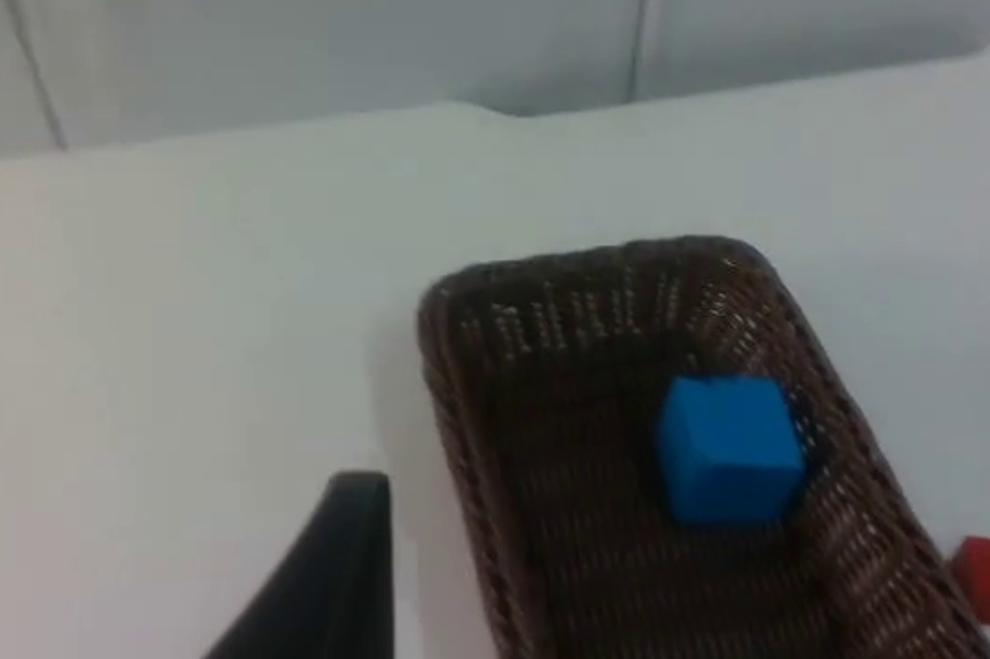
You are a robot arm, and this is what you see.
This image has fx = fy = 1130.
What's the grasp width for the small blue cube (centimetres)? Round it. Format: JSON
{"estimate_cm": 7}
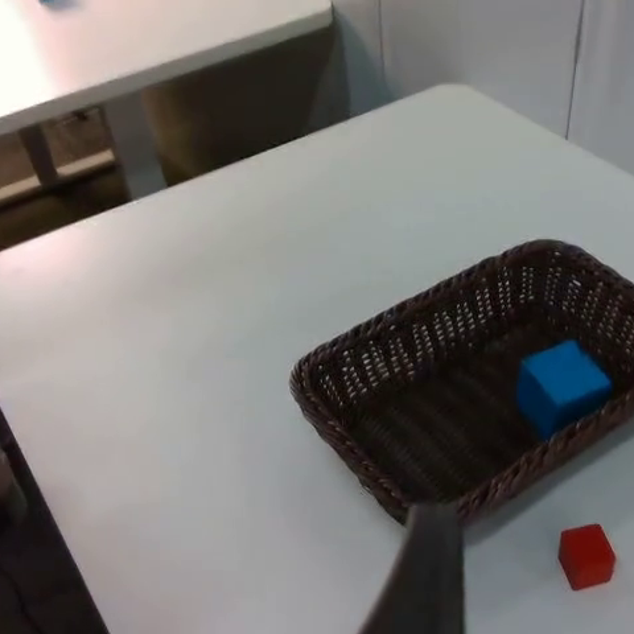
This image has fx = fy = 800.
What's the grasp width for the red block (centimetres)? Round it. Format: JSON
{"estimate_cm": 4}
